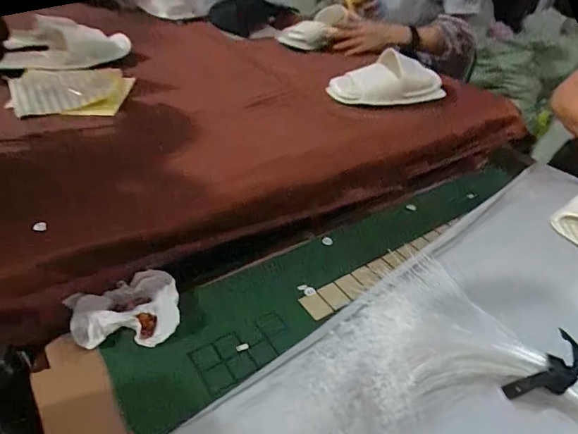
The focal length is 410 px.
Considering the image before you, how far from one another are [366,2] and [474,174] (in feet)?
2.118

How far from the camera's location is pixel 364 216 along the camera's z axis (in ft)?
2.165

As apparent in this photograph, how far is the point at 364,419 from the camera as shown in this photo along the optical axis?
0.409 m

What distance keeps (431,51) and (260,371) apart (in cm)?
99.3

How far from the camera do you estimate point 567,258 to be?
0.633m

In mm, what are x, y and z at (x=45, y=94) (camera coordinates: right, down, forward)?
(-431, -217, 724)

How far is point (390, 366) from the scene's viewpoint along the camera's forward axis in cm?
43.9

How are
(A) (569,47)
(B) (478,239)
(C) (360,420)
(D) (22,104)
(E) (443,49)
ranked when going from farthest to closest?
(A) (569,47), (E) (443,49), (D) (22,104), (B) (478,239), (C) (360,420)

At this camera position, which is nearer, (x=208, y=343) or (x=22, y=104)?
(x=208, y=343)

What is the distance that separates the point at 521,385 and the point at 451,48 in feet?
3.072

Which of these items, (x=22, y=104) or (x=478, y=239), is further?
(x=22, y=104)

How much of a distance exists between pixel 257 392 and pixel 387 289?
21.4 centimetres

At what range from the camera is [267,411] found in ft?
1.350

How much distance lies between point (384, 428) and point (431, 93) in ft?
2.018

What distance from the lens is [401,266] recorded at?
0.572 metres

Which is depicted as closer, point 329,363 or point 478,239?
point 329,363

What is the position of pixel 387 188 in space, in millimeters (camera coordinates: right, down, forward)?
(159, -46, 661)

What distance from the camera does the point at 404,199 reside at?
27.50 inches

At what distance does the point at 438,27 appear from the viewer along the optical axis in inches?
41.22

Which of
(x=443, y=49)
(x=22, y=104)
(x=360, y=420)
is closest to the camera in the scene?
(x=360, y=420)

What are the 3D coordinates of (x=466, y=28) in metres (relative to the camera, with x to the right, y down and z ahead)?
(0.472, -0.500, 1.084)

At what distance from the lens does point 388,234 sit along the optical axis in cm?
71.0

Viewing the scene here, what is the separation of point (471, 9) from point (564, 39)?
1.363 metres
